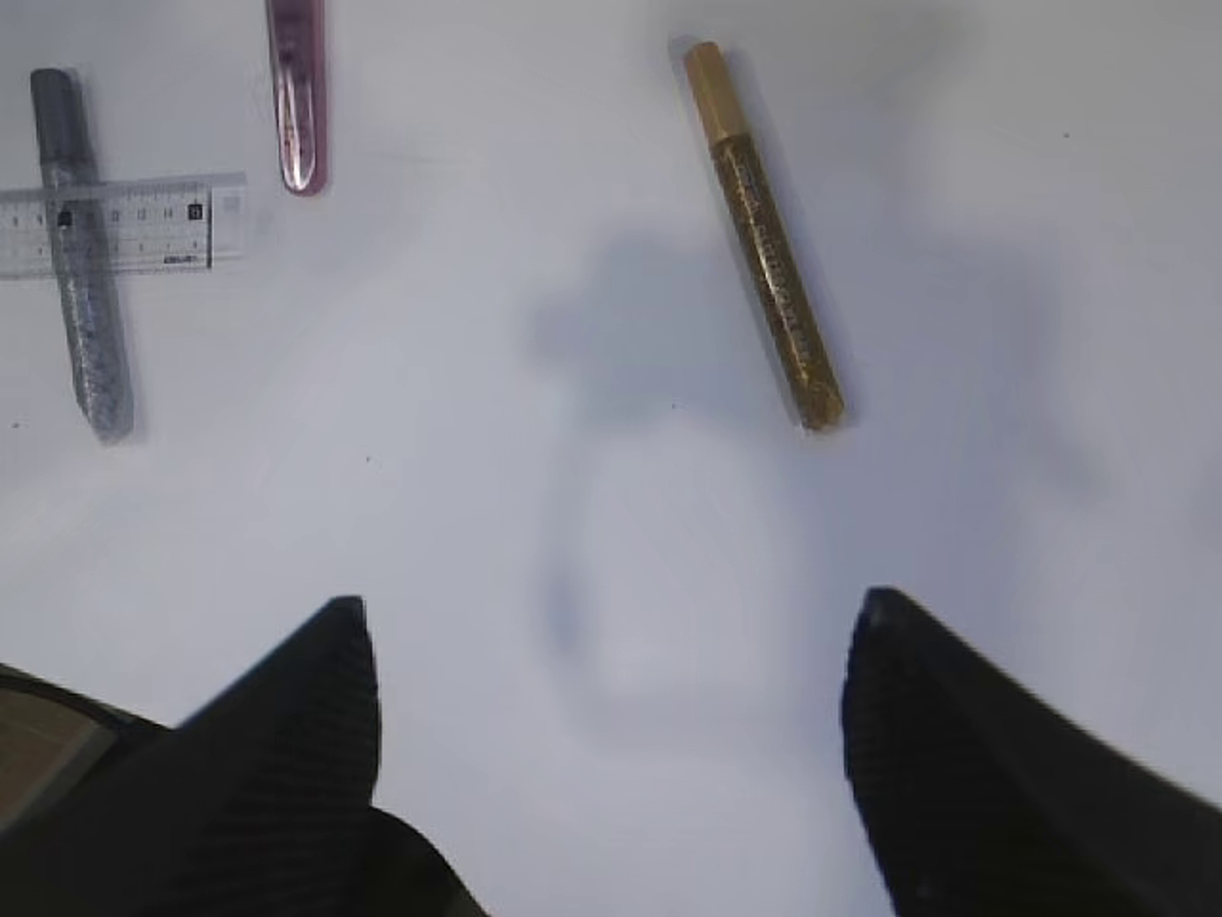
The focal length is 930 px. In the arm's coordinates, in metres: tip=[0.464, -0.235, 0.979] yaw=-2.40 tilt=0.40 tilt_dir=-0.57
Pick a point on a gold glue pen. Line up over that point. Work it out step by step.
Gold glue pen: pixel (766, 235)
Spot straight below the gripper: (655, 474)
Error right in the image ≈ 0.036 m
Error up in the image ≈ 0.077 m
Image right, in the arm's axes = (cos(yaw), sin(yaw)) = (cos(-2.40), sin(-2.40)) = (-0.737, -0.675)
Image up, in the arm's axes = (-sin(yaw), cos(yaw)) = (0.675, -0.737)
Move = error right × image right + error up × image up = 0.036 × (-0.737, -0.675) + 0.077 × (0.675, -0.737) = (0.025, -0.081) m
Goal = tip + move = (0.464, -0.235) + (0.025, -0.081) = (0.489, -0.316) m
Distance to move = √(0.025² + (-0.081)²) = 0.085 m
Already lined up (within 0.02 m)? 0.085 ≥ 0.02, so no
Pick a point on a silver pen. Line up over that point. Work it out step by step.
Silver pen: pixel (79, 251)
Spot straight below the gripper: (655, 474)
Error right in the image ≈ -0.192 m
Error up in the image ≈ 0.076 m
Image right, in the arm's axes = (cos(yaw), sin(yaw)) = (cos(-2.40), sin(-2.40)) = (-0.737, -0.675)
Image up, in the arm's axes = (-sin(yaw), cos(yaw)) = (0.675, -0.737)
Move = error right × image right + error up × image up = -0.192 × (-0.737, -0.675) + 0.076 × (0.675, -0.737) = (0.193, 0.074) m
Goal = tip + move = (0.464, -0.235) + (0.193, 0.074) = (0.657, -0.161) m
Distance to move = √(0.193² + 0.074²) = 0.207 m
Already lined up (within 0.02 m)? 0.207 ≥ 0.02, so no
